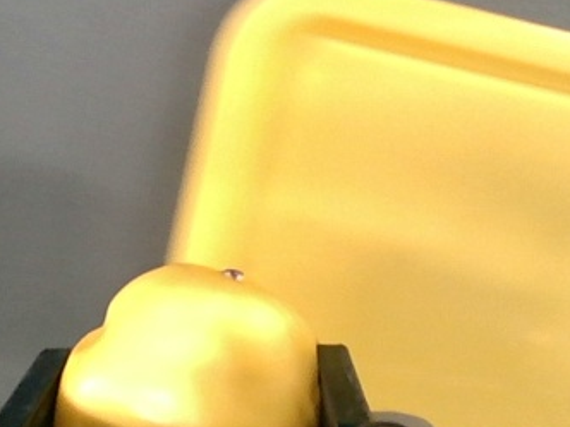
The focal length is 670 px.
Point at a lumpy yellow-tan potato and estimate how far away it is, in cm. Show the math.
Location: (189, 398)
Opposite edges: (55, 412), (318, 412)
Size in the image = 318 - 55 = 263 px
Real size ≈ 5.3 cm
Depth = focal length · real size / size in the image = 670 · 5.3 / 263 = 13.5 cm
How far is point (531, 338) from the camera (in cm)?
29.1
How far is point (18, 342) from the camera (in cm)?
31.1
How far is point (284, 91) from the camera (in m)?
0.264
